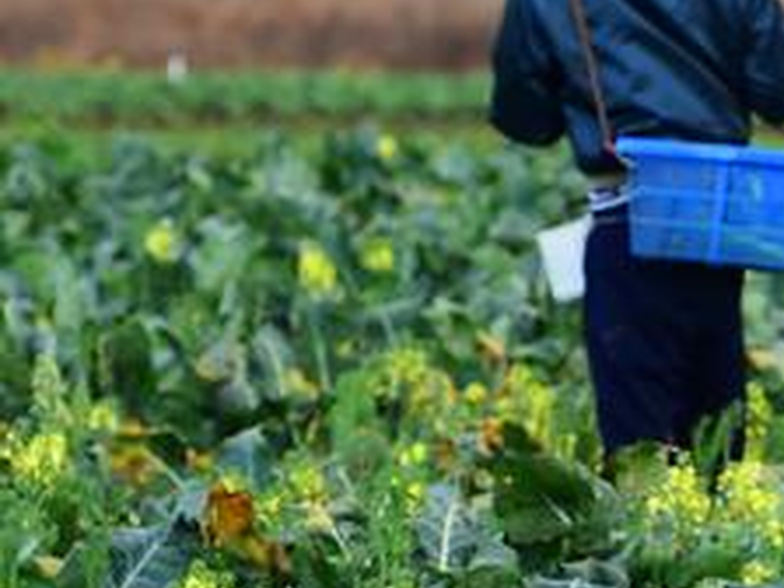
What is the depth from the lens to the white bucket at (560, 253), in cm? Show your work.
Edges: (574, 218), (565, 303)
Real size parallel to the image plane ≈ 20.7 cm
Size in pixels = sqrt((574 - 565)^2 + (303 - 218)^2) = 85 px
Focal length ≈ 7300 px
Depth = focal length * real size / size in pixels = 7300 * 20.7 / 85 = 1777.8 cm
